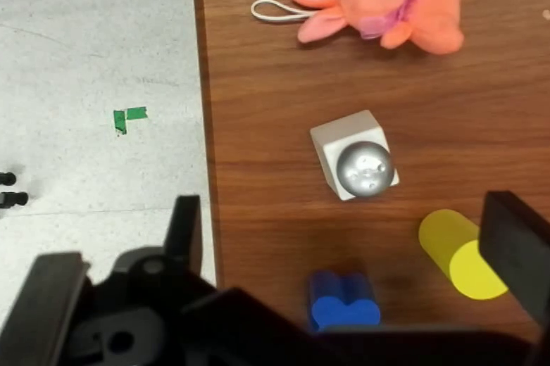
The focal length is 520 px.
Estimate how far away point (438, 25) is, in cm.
25.6
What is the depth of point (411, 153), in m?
0.30
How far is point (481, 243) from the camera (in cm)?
16.4
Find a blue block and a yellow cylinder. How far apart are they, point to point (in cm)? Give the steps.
Blue block: at (343, 303), depth ~ 27.9 cm
Yellow cylinder: at (449, 232), depth ~ 26.6 cm
Gap in the image plane ~ 6.6 cm
Depth gap = 27.9 - 26.6 = 1.3 cm
Straight-line distance = sqrt(gap in the image plane**2 + depth gap**2) = sqrt(6.6**2 + 1.3**2) = 6.7 cm
